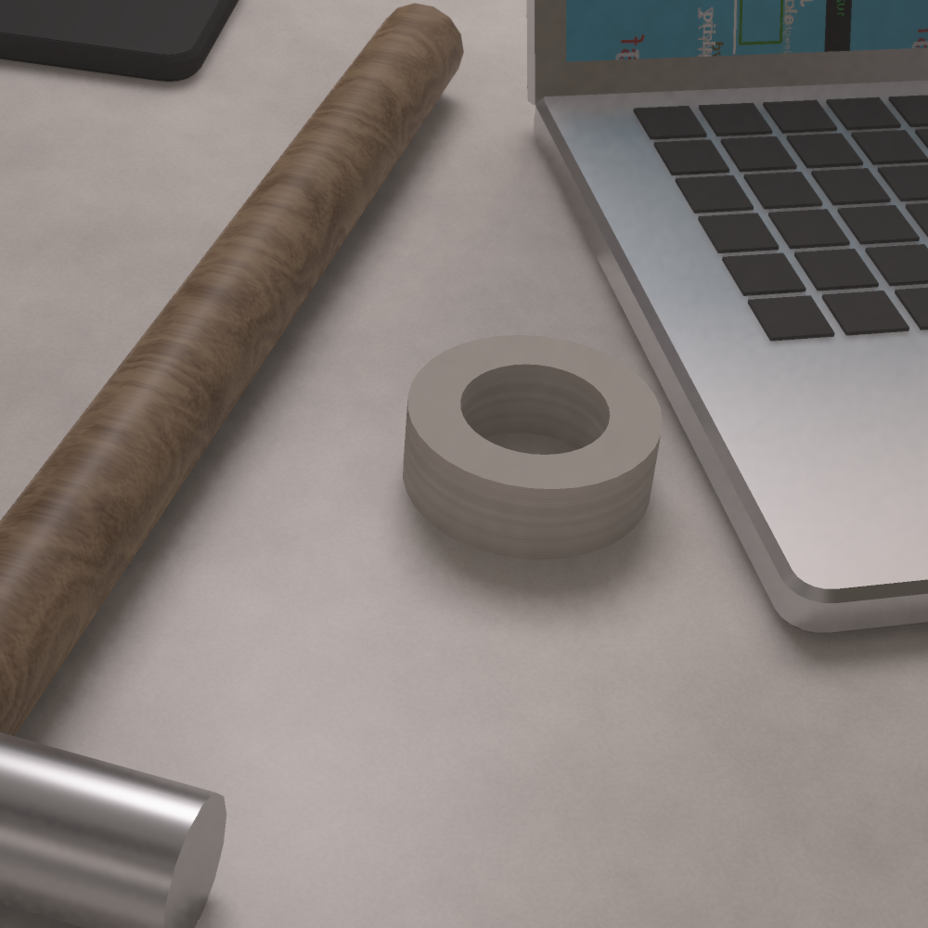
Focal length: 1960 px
| the spot at pixel (782, 331) depth estimate | 45.8 cm. |
| the spot at pixel (170, 819) depth estimate | 31.1 cm. |
| the spot at pixel (694, 165) depth estimate | 51.7 cm. |
| the spot at pixel (378, 118) depth estimate | 50.3 cm. |
| the spot at pixel (9, 872) depth estimate | 31.3 cm. |
| the spot at pixel (625, 770) depth estimate | 36.3 cm. |
| the spot at pixel (97, 74) depth from viewpoint | 55.9 cm. |
| the spot at pixel (782, 331) → the spot at pixel (378, 118) length | 12.1 cm. |
